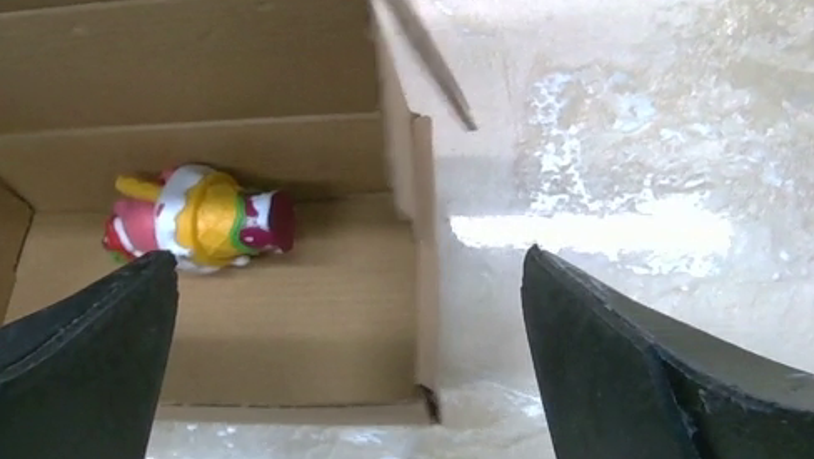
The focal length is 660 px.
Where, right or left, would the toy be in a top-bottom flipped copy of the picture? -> left
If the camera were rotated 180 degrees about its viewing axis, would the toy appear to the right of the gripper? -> yes
